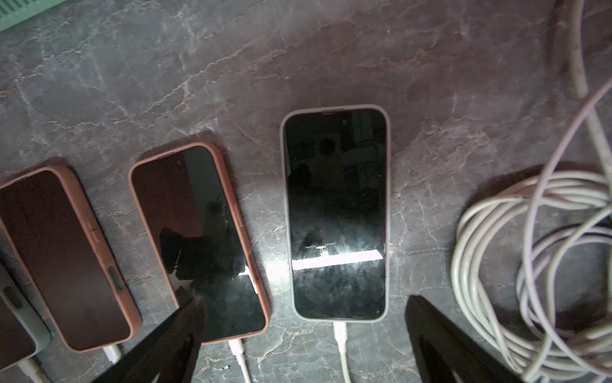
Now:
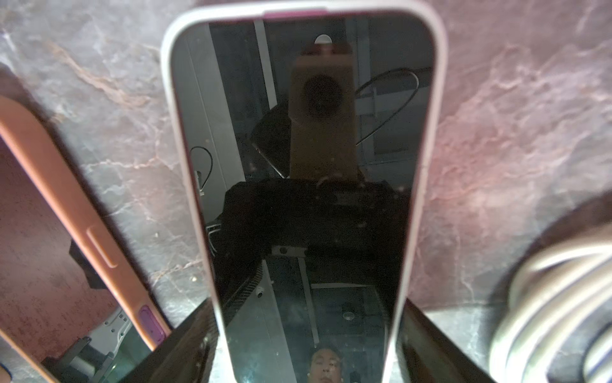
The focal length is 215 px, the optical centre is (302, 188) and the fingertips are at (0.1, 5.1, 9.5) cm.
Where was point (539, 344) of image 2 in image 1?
[471, 260]
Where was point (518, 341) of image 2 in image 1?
[461, 262]
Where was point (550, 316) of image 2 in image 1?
[473, 244]
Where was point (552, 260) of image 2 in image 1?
[469, 214]
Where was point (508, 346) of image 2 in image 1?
[457, 266]
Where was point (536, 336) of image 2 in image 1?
[468, 256]
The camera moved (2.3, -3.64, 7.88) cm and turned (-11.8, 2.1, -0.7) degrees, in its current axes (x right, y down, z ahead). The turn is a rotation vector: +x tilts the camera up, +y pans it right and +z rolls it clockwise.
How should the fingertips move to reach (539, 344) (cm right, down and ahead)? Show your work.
Match in image 1: (471, 260)
Lens distortion: small
Corrected for the turn = (471, 260) rotated by (11.8, -2.1, 0.7) degrees = (451, 214)
Parallax in y = 214 - 344 = -130 px
Pixels from centre = 214 - 188 = 26 px
Depth = (focal length * move down - pixels from centre * move ahead) / parallax = (215 * (-3.64) - 26 * 7.88) / (-130) = (-782.6 - 204.88) / (-130) = -987.48 / (-130) = 7.6 cm
Right of the camera ≈ 8.4 cm
Down from the camera ≈ 5.2 cm
Offset = (right, down, depth) - fingertips = (8.4, 5.2, 7.6) - (0.1, 5.1, 9.5) = (8.3, 0.1, -1.9) cm
Would the fingertips close on that exact spot? no
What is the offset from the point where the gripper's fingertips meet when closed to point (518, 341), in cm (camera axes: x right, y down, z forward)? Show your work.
Match in image 1: (461, 262)
Lens distortion: small
Corrected for the turn = (461, 262) rotated by (11.8, -2.1, 0.7) degrees = (442, 216)
Parallax in y = 216 - 341 = -125 px
Pixels from centre = 216 - 188 = 28 px
Depth = (focal length * move down - pixels from centre * move ahead) / parallax = (215 * (-3.64) - 28 * 7.88) / (-125) = (-782.6 - 220.64) / (-125) = -1003.24 / (-125) = 8.0 cm
Right of the camera ≈ 8.1 cm
Down from the camera ≈ 5.3 cm
Offset = (right, down, depth) - fingertips = (8.1, 5.3, 8.0) - (0.1, 5.1, 9.5) = (8.0, 0.2, -1.5) cm
Would the fingertips close on that exact spot? no
